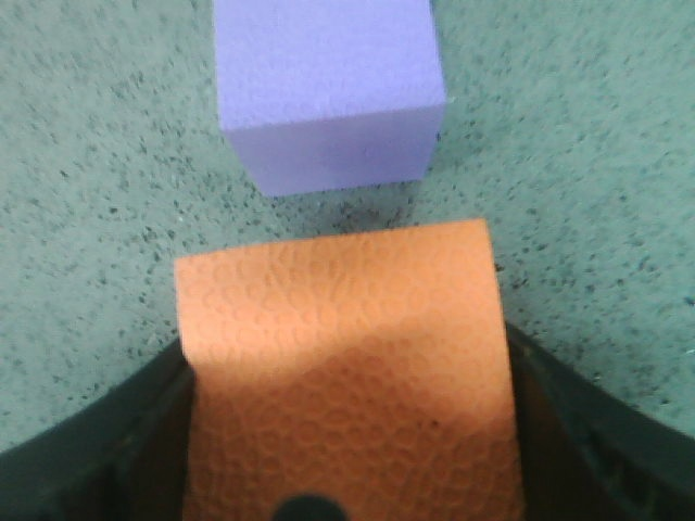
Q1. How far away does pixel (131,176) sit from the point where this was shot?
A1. About 20 cm

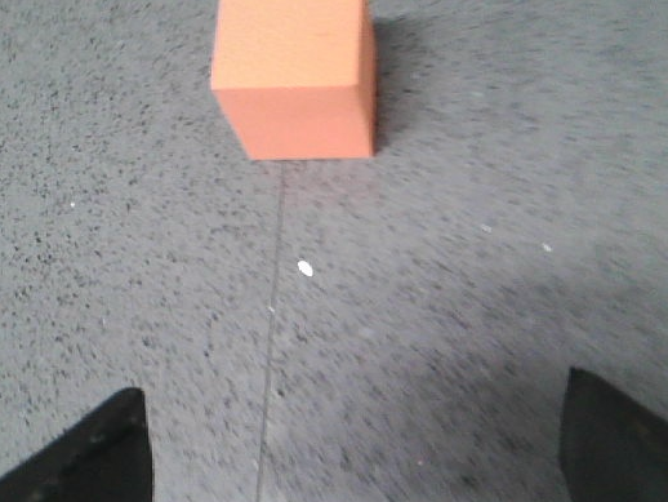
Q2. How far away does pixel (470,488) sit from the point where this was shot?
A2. About 25 cm

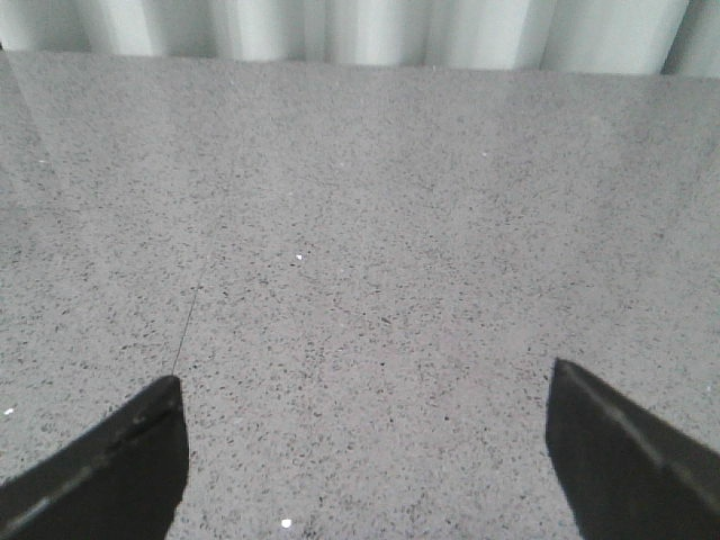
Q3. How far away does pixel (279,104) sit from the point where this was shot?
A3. About 55 cm

